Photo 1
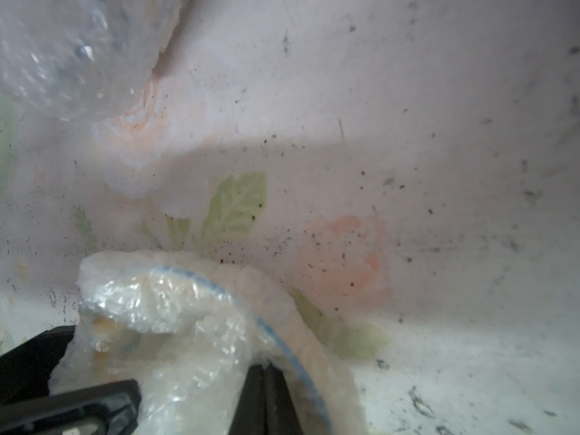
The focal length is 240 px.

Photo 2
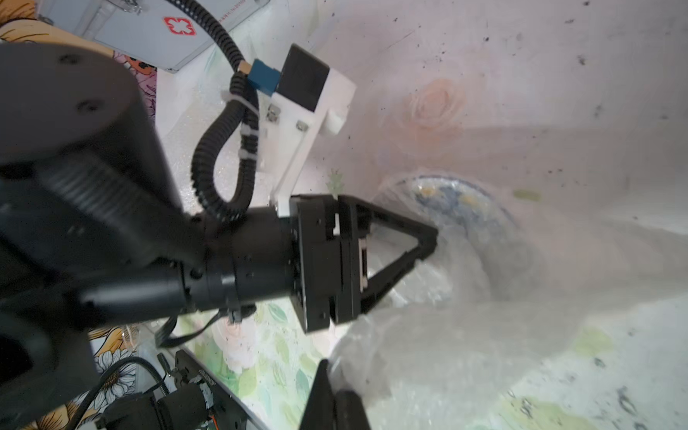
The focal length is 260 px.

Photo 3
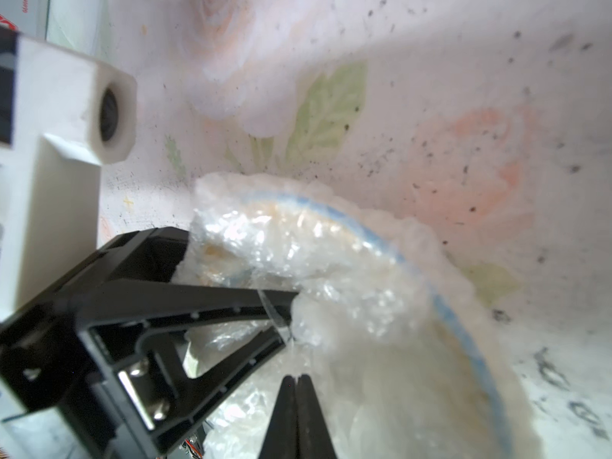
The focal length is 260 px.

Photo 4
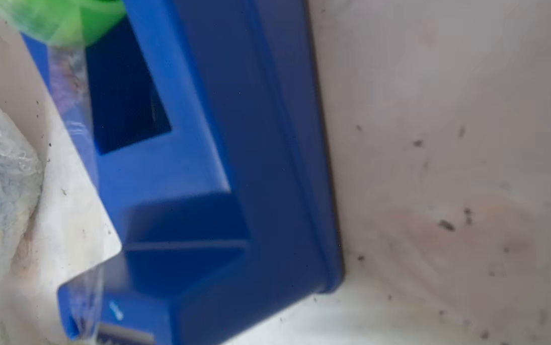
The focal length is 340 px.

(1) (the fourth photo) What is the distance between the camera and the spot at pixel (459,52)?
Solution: Somewhere near 9.2 centimeters.
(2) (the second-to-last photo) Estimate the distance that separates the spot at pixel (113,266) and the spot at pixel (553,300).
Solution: That's roughly 16.5 centimeters.
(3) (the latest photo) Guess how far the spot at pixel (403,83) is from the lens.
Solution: The camera is 9.9 centimeters from the spot at pixel (403,83).
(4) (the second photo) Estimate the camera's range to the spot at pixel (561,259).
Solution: That's 17.4 centimeters.
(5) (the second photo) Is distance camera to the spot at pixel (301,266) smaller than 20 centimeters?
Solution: yep
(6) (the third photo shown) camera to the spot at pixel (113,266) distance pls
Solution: Somewhere near 10.7 centimeters.
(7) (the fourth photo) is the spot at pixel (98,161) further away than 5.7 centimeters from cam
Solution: yep
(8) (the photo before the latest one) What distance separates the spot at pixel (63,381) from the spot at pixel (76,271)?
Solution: That's roughly 4.1 centimeters.
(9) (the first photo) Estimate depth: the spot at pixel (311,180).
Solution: The depth is 11.6 centimeters.
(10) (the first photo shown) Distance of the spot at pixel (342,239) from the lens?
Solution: Depth: 11.6 centimeters.
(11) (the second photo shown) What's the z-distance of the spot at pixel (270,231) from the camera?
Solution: It's about 15.1 centimeters away.
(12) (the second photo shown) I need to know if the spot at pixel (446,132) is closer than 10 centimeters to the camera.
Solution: nope
